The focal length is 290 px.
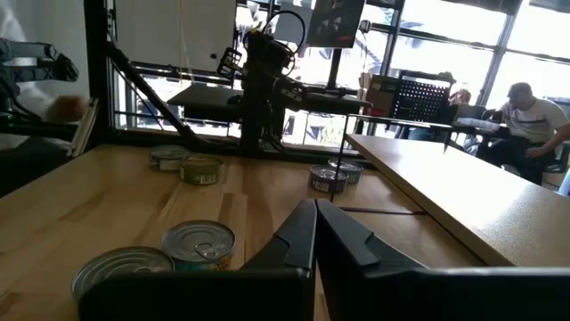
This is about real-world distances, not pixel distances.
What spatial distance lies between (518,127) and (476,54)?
0.997 m

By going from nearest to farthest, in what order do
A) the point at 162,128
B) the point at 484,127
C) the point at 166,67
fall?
the point at 162,128 < the point at 484,127 < the point at 166,67

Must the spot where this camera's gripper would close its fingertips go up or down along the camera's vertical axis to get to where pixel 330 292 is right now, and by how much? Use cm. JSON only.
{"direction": "down", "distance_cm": 1.8}

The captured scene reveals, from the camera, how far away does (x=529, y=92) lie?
2.423 metres

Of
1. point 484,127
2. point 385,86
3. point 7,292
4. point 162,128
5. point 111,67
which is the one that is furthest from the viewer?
point 484,127

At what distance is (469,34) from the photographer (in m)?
2.965

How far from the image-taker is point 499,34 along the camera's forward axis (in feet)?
9.798

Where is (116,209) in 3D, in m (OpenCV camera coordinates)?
(-0.264, 0.074, 0.435)

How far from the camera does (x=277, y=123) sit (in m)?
0.755

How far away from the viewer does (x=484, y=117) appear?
8.474ft

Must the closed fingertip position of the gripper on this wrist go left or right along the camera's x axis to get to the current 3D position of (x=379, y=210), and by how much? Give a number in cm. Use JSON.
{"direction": "right", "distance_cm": 16.2}

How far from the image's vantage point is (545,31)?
2.996m

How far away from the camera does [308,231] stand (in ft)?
0.252

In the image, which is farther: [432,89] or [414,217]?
[432,89]

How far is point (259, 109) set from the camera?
2.361 feet

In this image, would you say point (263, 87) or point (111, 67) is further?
point (111, 67)

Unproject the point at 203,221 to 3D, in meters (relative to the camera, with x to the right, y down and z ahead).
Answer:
(-0.113, 0.078, 0.376)

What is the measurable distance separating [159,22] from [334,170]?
9.120 feet

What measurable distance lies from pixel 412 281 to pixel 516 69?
13.186 feet

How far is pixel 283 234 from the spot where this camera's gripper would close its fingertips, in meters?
0.037

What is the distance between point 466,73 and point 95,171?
3.537 metres

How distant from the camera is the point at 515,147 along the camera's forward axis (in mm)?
2511

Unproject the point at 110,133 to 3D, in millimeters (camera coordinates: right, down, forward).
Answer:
(-438, -68, 699)

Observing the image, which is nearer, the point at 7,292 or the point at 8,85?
the point at 7,292

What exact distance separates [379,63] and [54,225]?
3.042 meters

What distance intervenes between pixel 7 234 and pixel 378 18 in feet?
10.257

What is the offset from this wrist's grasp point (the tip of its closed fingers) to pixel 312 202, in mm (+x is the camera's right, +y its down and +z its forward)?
(-3, -4, -9)
